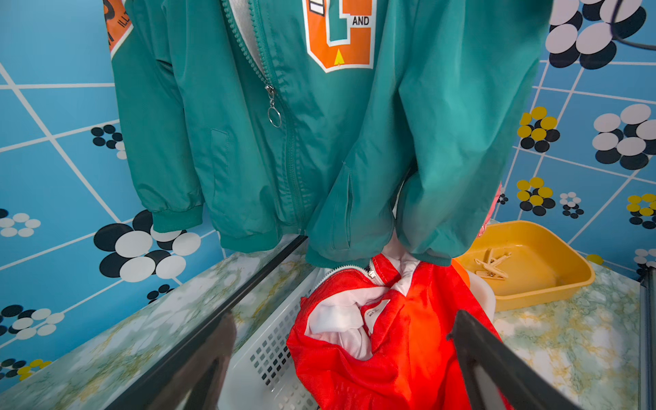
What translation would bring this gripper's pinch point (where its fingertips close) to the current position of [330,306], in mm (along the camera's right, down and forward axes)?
(-11, 94, 214)

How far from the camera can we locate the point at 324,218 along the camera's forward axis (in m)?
0.292

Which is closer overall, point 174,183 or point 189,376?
point 189,376

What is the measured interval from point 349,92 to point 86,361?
0.625 meters

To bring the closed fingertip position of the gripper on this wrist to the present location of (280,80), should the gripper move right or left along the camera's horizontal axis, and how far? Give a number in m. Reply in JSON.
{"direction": "left", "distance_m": 0.058}

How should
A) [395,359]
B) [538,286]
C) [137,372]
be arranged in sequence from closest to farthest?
[395,359]
[137,372]
[538,286]

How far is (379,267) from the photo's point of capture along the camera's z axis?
1.222ft

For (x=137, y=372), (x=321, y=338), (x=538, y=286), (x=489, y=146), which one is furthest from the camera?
(x=538, y=286)

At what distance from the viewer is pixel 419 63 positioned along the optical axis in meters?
0.197

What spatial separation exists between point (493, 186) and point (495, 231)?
1.231 ft

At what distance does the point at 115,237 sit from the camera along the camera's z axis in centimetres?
44.0

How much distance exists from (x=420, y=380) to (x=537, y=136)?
58.1cm

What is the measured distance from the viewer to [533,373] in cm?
6.5

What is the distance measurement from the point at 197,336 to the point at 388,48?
0.225m

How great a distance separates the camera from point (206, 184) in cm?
29.8

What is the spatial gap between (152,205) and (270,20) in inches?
11.24

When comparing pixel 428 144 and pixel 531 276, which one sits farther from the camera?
pixel 531 276

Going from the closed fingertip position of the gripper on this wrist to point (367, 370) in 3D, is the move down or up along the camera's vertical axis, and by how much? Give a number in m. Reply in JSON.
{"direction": "down", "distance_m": 0.143}

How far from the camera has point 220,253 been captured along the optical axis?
0.597 metres

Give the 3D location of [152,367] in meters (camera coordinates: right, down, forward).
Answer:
(-0.321, 0.282, 0.396)

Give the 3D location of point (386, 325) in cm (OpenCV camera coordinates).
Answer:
(6.1, 15.9, 29.4)

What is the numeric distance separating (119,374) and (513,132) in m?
0.663

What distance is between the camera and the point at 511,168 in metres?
0.622

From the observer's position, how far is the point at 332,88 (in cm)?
23.7

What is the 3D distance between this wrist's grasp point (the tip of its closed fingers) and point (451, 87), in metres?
0.186

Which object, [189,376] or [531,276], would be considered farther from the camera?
[531,276]

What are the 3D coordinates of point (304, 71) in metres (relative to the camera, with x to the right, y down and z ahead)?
(-0.033, -0.111, 0.223)
